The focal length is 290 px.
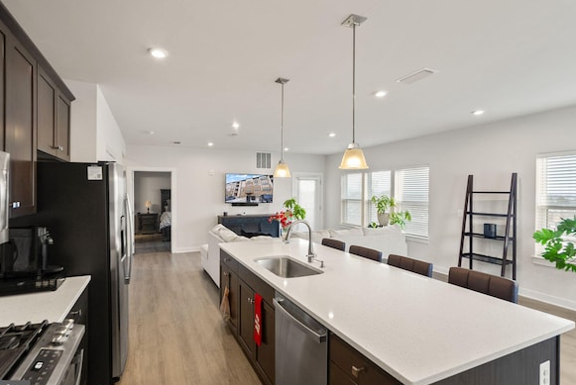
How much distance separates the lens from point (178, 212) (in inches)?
276

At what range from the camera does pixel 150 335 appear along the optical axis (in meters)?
3.01

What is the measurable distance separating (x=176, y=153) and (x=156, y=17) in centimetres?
552

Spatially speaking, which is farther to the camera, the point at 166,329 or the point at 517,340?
the point at 166,329

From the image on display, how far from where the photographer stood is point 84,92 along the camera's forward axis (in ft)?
9.51

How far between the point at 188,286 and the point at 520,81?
16.0 feet

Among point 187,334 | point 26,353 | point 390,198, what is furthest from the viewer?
point 390,198

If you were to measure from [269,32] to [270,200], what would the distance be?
613 centimetres

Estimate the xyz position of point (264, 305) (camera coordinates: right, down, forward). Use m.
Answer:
(-0.18, 0.83, 2.15)

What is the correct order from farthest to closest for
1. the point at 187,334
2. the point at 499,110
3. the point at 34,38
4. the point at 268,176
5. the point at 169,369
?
1. the point at 268,176
2. the point at 499,110
3. the point at 187,334
4. the point at 169,369
5. the point at 34,38

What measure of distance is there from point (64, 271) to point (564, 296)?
18.2 feet

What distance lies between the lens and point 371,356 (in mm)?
1129

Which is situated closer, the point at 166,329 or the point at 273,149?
the point at 166,329

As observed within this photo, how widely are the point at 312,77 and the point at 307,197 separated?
6.09m

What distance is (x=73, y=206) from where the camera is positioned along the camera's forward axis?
2.10m

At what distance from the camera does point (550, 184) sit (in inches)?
161

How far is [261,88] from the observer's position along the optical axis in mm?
3123

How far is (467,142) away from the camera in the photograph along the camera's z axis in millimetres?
5030

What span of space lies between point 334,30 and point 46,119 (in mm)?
2198

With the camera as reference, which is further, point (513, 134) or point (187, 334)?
point (513, 134)

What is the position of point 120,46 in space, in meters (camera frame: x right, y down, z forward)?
(-1.27, -1.11, 2.17)

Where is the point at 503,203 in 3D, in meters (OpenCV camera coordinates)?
(3.27, 0.17, 4.57)

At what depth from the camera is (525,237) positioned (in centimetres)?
432
